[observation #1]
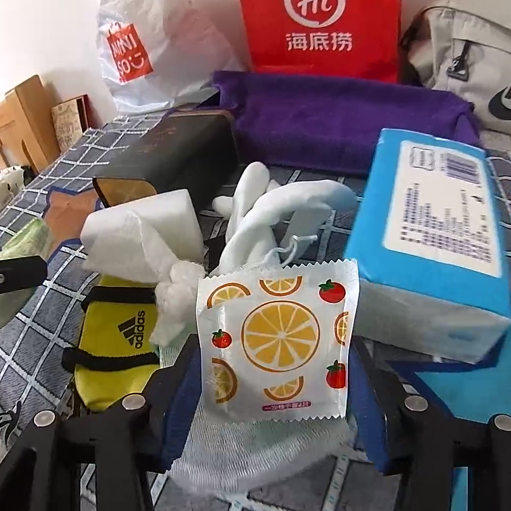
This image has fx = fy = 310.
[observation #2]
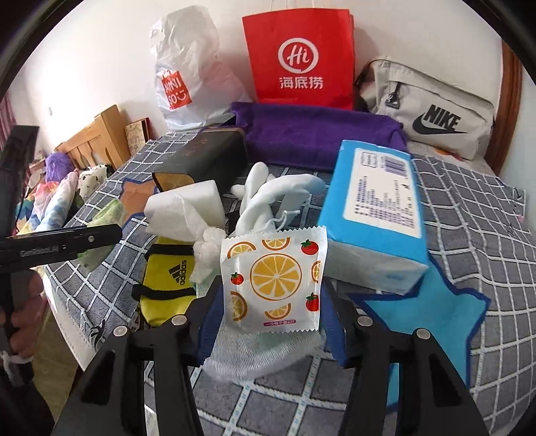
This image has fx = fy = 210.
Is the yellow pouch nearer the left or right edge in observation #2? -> left
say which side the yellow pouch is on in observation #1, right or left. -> left
